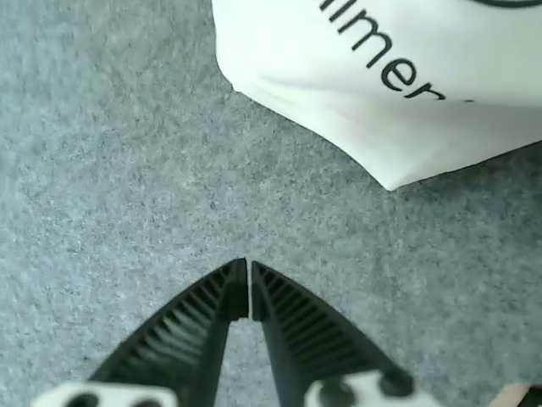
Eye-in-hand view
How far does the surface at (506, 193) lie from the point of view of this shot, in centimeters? Roughly 17.4 centimeters from the viewpoint.
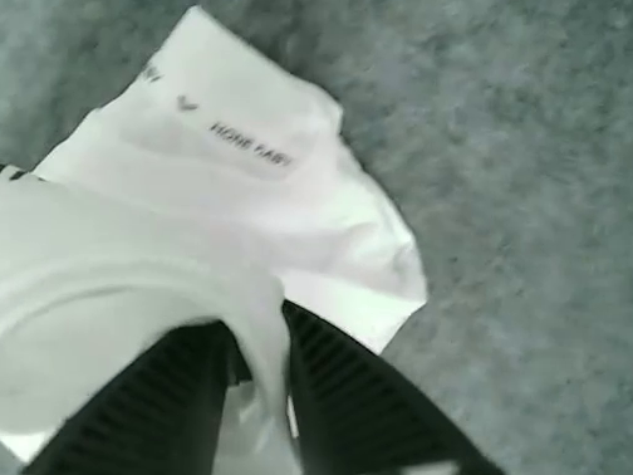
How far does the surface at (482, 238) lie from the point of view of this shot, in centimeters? Roughly 20.6 centimeters from the viewpoint.
